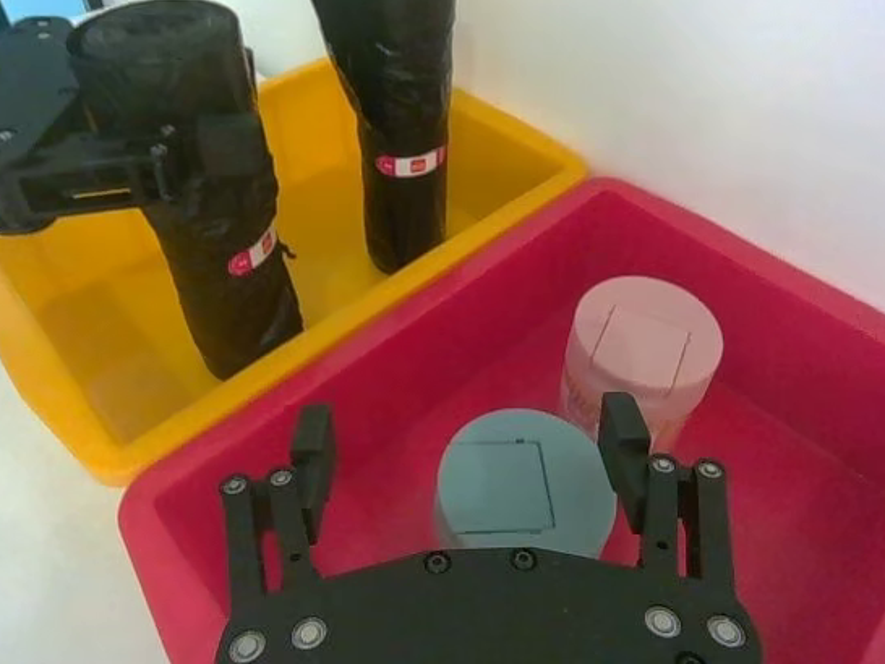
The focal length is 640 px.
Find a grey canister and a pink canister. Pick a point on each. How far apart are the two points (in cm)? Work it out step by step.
Grey canister: pixel (513, 478), depth ≈ 17.5 cm
Pink canister: pixel (642, 349), depth ≈ 20.9 cm
Offset across the image ≈ 5.6 cm
Depth offset = 20.9 - 17.5 = 3.4 cm
Straight-line distance = √(offset across the image² + depth offset²) = √(5.6² + 3.4²) = 6.6 cm
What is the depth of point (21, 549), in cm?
24.2
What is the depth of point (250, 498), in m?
0.142
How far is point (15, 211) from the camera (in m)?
0.169
